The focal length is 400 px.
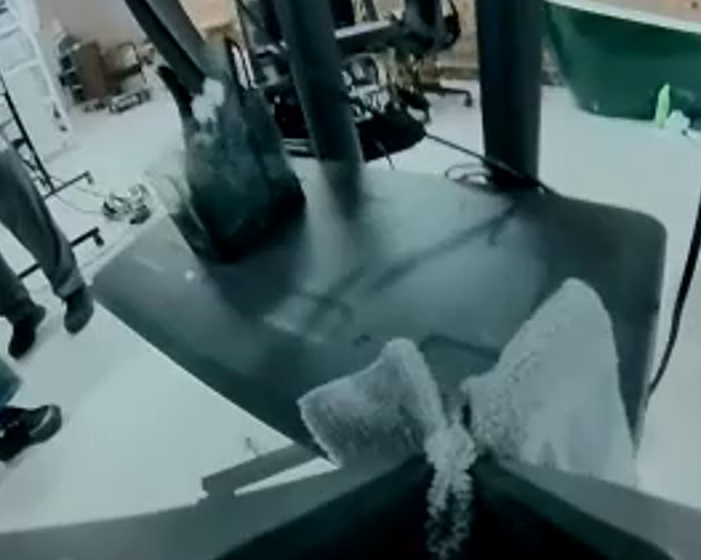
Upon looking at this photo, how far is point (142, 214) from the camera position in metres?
2.064

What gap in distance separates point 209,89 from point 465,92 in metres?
2.517

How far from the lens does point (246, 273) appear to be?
319 mm

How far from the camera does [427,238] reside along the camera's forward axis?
288 mm

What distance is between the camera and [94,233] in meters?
1.987

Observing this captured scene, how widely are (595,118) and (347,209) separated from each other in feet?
7.472

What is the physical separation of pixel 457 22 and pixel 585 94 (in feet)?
2.883

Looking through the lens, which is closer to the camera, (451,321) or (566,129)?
(451,321)

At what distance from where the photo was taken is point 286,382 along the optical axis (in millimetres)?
230

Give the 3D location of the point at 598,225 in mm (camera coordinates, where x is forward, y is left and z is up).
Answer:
(247, -174, 39)

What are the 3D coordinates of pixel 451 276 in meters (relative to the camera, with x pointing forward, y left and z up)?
(0.253, -0.064, 0.002)

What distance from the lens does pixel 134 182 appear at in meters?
2.525

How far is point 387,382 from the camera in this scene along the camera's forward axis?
11.2 cm

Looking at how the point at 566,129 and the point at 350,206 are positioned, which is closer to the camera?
the point at 350,206

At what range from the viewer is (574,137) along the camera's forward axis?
5.883ft

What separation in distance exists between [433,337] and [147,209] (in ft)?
7.192

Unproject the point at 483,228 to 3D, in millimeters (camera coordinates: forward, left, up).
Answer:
(281, -96, 38)

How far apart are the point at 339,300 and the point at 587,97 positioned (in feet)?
8.012

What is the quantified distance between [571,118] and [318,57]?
220.5 centimetres

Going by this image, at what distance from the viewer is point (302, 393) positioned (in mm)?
220

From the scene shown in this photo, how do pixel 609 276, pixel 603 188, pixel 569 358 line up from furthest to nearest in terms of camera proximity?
1. pixel 603 188
2. pixel 609 276
3. pixel 569 358

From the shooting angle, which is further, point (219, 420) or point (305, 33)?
point (219, 420)

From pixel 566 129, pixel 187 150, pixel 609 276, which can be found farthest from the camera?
pixel 566 129
